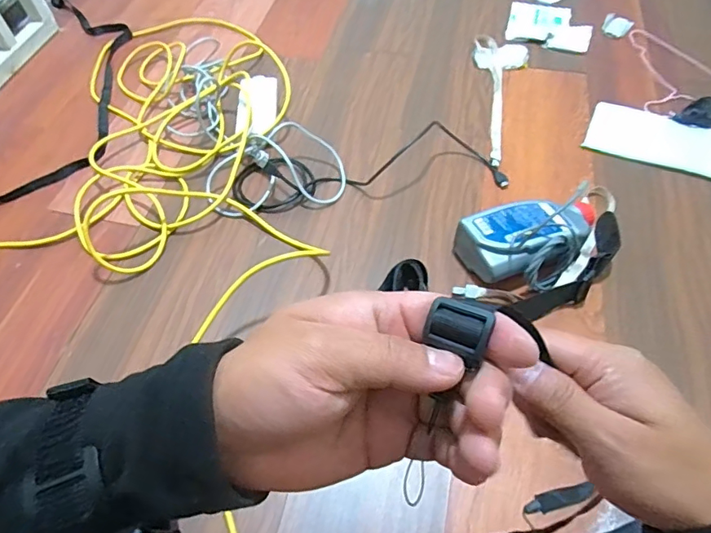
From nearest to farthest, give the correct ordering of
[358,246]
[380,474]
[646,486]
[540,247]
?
1. [646,486]
2. [380,474]
3. [540,247]
4. [358,246]

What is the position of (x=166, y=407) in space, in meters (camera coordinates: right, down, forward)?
(-0.076, 0.056, 0.193)

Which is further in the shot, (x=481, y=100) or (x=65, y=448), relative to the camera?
(x=481, y=100)

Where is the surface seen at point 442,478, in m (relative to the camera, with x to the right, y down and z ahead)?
(0.102, 0.254, 0.599)

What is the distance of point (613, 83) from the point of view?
1094 mm

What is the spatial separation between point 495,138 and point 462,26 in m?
0.405

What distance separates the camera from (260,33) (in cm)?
117.7

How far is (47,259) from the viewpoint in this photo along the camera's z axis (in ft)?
2.579

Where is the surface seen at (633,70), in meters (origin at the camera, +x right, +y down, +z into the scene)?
(0.581, -0.412, 1.123)

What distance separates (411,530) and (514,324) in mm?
470

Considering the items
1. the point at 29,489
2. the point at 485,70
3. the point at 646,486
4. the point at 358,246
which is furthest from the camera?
the point at 485,70

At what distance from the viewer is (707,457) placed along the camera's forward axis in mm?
218

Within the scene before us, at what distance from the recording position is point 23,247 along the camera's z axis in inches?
31.39

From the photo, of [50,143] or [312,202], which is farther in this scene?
[50,143]

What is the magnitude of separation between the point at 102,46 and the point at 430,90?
0.759 m

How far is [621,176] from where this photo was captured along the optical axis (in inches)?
36.68

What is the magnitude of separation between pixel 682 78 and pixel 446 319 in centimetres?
117.7

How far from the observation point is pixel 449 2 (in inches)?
50.38

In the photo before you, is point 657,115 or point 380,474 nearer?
point 380,474

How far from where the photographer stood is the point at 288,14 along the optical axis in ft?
4.031

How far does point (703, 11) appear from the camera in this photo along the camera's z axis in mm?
1254

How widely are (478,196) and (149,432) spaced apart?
78.6 cm

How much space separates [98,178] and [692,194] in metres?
1.047
